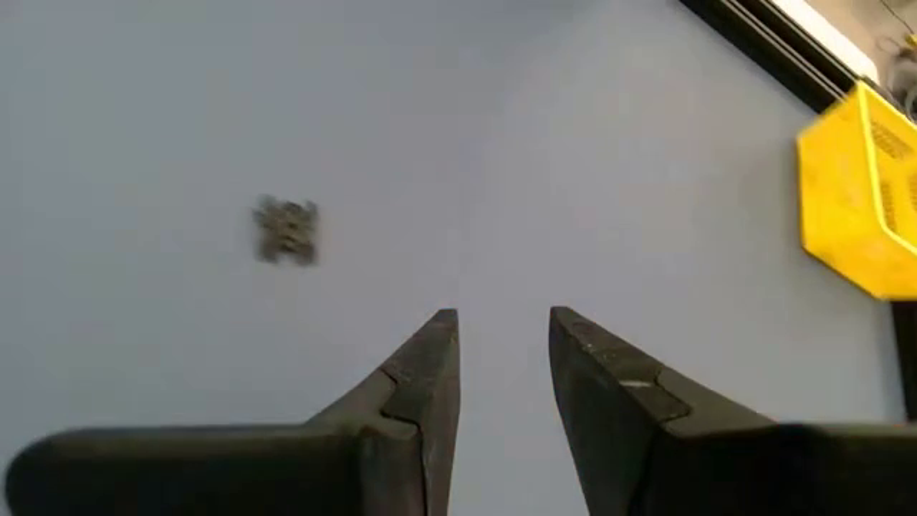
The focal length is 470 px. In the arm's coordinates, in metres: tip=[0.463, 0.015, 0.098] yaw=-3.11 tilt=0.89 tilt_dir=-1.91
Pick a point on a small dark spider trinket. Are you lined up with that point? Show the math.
Small dark spider trinket: at (288, 220)
Where the gripper would land if it went straight down: (384, 398)
Error right in the picture ≈ -0.049 m
Error up in the picture ≈ 0.070 m
Picture right, in the arm's axes = (cos(yaw), sin(yaw)) = (cos(-3.11), sin(-3.11)) = (-1.000, -0.032)
Picture up, in the arm's axes = (-sin(yaw), cos(yaw)) = (0.032, -1.000)
Move = error right · picture right + error up · picture up = -0.049 · (-1.000, -0.032) + 0.070 · (0.032, -1.000) = (0.051, -0.068) m
Target = tip + move = (0.463, 0.015) + (0.051, -0.068) = (0.514, -0.053) m
Distance to move = √(0.051² + (-0.068)²) = 0.085 m
Lined up (within 0.02 m)? 0.085 ≥ 0.02, so no
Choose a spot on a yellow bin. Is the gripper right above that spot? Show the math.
Yellow bin: at (857, 156)
Where the gripper would land if it went straight down: (384, 398)
Error right in the picture ≈ 0.332 m
Error up in the picture ≈ 0.190 m
Picture right, in the arm's axes = (cos(yaw), sin(yaw)) = (cos(-3.11), sin(-3.11)) = (-1.000, -0.032)
Picture up, in the arm's axes = (-sin(yaw), cos(yaw)) = (0.032, -1.000)
Move = error right · picture right + error up · picture up = 0.332 · (-1.000, -0.032) + 0.190 · (0.032, -1.000) = (-0.326, -0.201) m
Target = tip + move = (0.463, 0.015) + (-0.326, -0.201) = (0.137, -0.186) m
Distance to move = √((-0.326)² + (-0.201)²) = 0.383 m
Lined up (within 0.02 m)? 0.383 ≥ 0.02, so no
